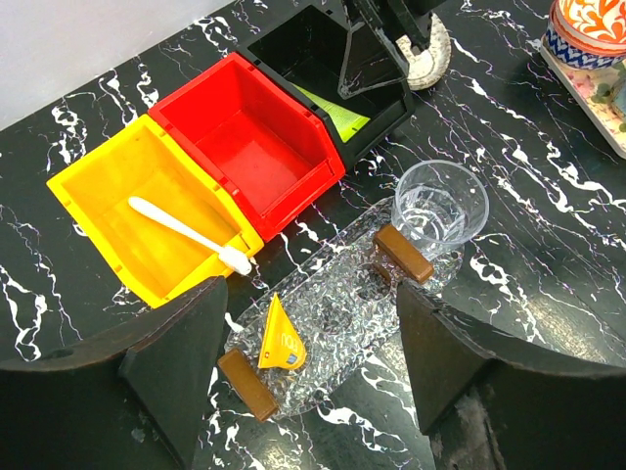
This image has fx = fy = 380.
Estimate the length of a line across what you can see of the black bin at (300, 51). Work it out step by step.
Actual size ≈ 18.2 cm
Edge pixels: (281, 20), (384, 136)
Apparent size = sqrt((384 - 281)^2 + (136 - 20)^2) = 155 px
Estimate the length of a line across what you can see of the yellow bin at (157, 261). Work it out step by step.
Actual size ≈ 11.9 cm
Edge pixels: (103, 255), (207, 174)
Apparent size = sqrt((207 - 103)^2 + (255 - 174)^2) = 132 px
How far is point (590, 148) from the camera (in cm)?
46.6
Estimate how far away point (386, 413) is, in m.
0.36
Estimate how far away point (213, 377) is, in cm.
37.9
